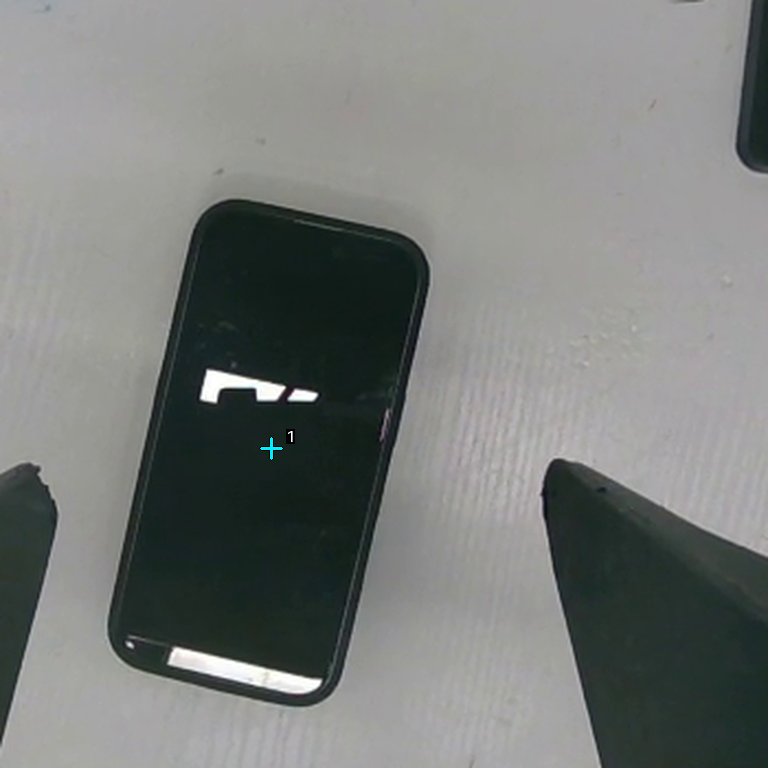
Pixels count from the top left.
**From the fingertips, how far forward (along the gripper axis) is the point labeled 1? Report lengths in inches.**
2.8 in

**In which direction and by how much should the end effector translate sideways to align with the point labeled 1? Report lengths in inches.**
left: 0.4 in

